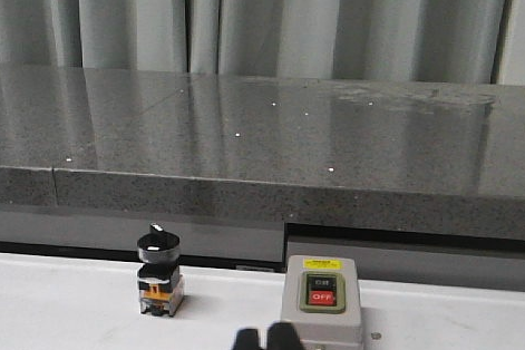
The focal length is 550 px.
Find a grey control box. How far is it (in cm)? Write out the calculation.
Location: (322, 300)
Endpoints: (281, 317), (360, 317)
Span in pixels = 360 - 281 = 79 px
Real span ≈ 5.5 cm
Distance from the camera = focal length · real span / span in pixels = 550 · 5.5 / 79 = 38.3 cm
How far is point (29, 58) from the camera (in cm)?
115.4
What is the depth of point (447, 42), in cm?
103.8
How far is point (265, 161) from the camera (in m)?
0.557
